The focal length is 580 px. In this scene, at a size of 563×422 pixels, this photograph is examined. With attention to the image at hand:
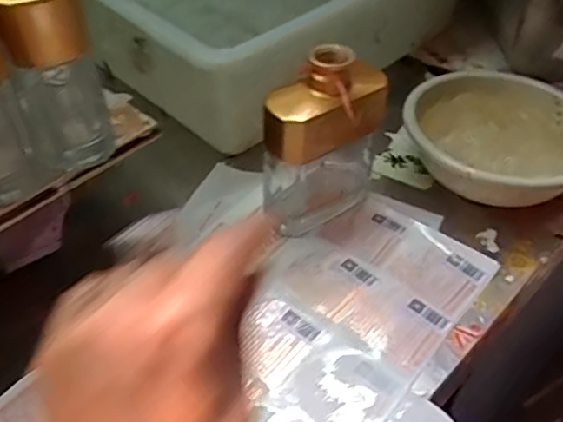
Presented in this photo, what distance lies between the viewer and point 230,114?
0.59 m

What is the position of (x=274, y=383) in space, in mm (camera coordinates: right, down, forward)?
(-5, 134, 454)

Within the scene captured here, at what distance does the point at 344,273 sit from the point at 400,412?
0.437 ft

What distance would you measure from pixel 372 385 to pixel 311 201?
0.568ft

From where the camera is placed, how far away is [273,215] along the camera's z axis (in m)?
0.55

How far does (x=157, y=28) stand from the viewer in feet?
1.80

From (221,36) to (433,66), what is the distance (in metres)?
0.28

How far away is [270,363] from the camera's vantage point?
1.519 feet

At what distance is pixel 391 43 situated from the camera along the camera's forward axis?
716 mm

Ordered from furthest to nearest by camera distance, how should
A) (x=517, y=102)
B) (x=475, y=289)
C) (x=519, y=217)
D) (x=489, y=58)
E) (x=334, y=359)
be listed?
(x=489, y=58)
(x=517, y=102)
(x=519, y=217)
(x=475, y=289)
(x=334, y=359)

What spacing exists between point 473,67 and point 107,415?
2.298 feet

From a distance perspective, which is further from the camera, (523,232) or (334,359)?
(523,232)

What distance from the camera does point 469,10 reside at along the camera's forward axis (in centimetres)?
75.9

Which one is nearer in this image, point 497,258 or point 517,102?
point 497,258

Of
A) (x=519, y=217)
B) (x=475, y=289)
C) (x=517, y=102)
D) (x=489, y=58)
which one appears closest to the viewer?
(x=475, y=289)

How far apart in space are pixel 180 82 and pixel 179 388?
0.46 metres

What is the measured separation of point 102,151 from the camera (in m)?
0.45

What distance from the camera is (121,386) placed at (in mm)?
174

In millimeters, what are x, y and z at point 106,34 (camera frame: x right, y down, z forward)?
(-207, -209, 692)

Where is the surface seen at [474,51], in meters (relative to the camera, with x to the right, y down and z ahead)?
(0.247, -0.204, 0.747)

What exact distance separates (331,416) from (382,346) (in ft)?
0.23

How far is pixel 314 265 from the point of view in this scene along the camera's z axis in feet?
1.74

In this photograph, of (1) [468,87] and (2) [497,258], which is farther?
(1) [468,87]
